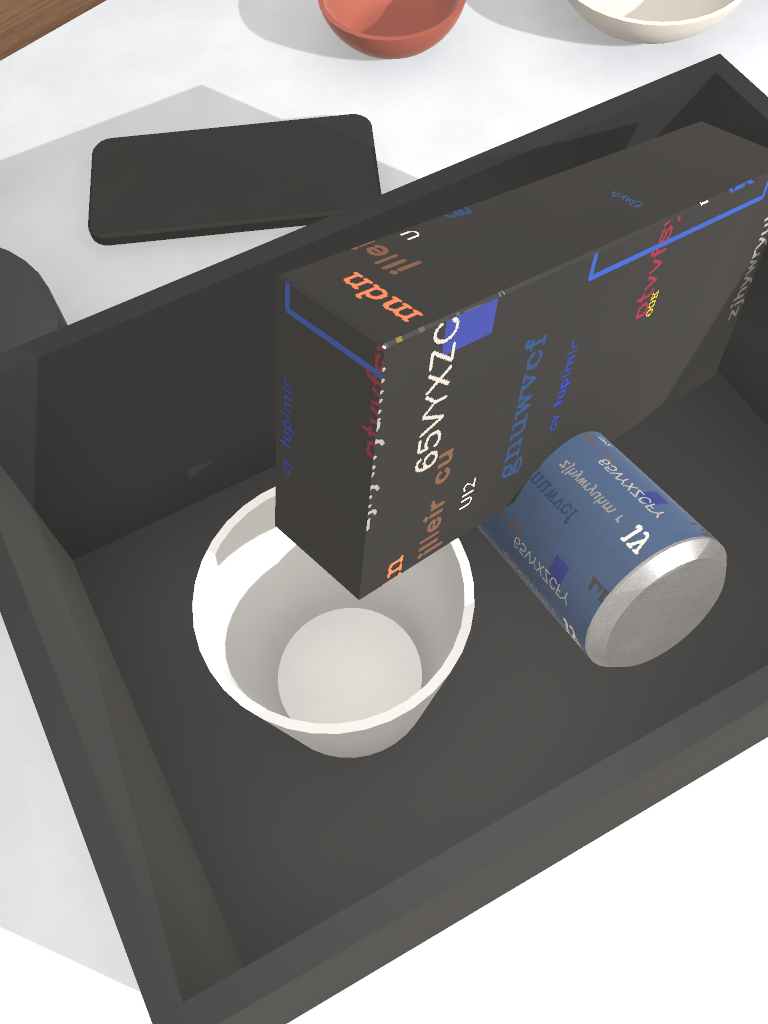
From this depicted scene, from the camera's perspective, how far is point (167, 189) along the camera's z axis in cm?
48.3

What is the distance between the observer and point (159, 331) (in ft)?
1.02

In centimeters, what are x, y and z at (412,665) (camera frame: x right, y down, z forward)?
(1.1, 5.8, 36.2)

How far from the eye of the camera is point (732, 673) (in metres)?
0.36

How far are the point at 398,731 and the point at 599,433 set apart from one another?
12.0 cm

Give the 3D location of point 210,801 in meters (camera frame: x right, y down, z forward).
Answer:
(-0.062, 0.104, 0.344)

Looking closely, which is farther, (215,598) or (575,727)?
(575,727)

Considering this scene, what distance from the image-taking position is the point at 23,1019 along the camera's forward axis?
1.038 ft

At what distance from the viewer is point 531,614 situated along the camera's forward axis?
0.37m

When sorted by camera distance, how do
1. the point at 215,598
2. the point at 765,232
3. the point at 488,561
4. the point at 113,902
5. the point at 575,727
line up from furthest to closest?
the point at 488,561 > the point at 575,727 > the point at 765,232 > the point at 215,598 > the point at 113,902

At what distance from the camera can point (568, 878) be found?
331 mm

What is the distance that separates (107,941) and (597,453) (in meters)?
0.23

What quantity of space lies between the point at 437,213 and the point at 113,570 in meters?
0.19

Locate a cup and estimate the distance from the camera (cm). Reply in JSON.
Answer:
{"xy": [327, 636], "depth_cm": 36.8}

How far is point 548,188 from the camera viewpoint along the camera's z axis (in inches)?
11.04

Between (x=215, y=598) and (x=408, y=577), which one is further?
(x=408, y=577)

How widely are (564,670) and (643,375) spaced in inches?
4.53

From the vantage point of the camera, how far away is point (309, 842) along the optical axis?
337 millimetres

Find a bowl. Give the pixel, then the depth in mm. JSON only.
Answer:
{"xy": [391, 24], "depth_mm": 544}
